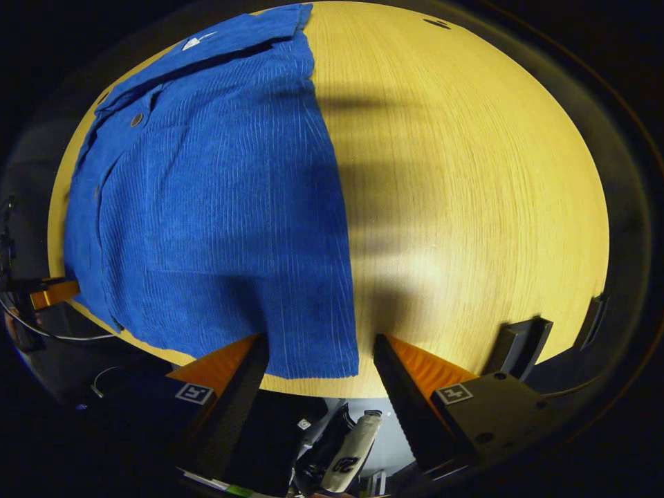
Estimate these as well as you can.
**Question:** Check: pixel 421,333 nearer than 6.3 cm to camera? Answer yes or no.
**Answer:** No

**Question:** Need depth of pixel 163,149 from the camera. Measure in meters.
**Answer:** Roughly 0.135 m from the viewpoint.

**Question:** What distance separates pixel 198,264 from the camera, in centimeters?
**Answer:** Around 14.4 cm.

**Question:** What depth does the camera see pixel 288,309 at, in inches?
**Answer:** 5.4 in.

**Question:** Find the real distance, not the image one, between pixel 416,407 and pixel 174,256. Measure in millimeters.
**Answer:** That's roughly 195 mm.

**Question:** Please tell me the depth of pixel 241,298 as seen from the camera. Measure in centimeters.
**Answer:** It's about 14.1 cm away.

